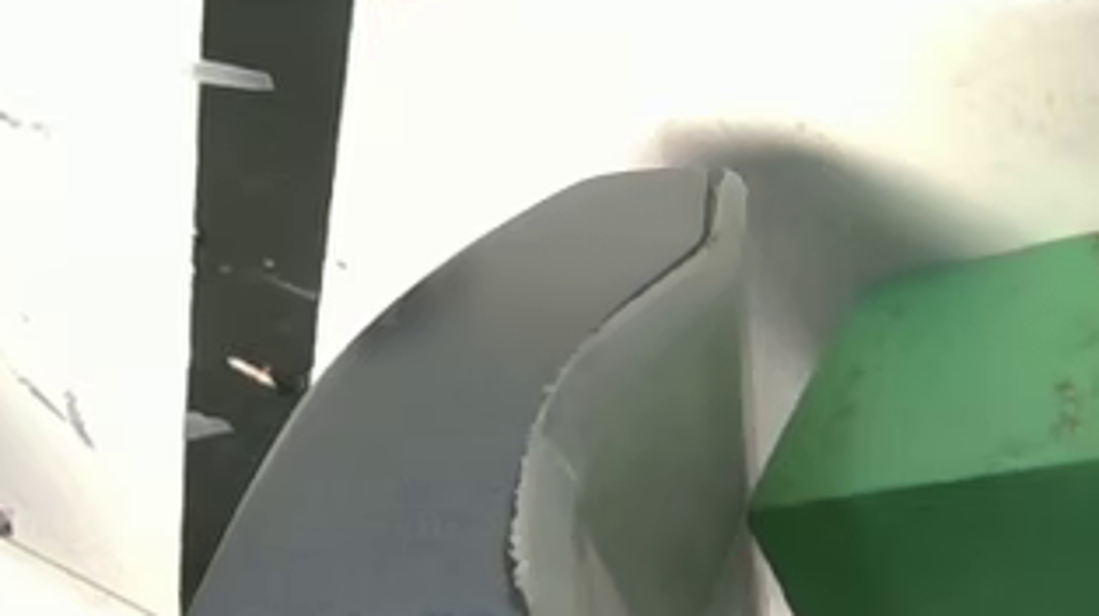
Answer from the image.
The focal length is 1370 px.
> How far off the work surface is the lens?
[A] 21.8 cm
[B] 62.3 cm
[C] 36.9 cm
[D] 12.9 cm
[D] 12.9 cm
